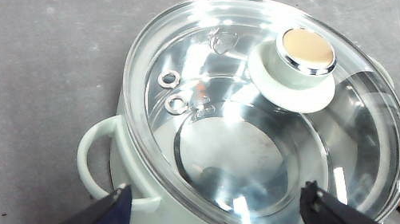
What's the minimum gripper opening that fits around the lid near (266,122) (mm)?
233 millimeters
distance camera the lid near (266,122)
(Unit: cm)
41.7 centimeters
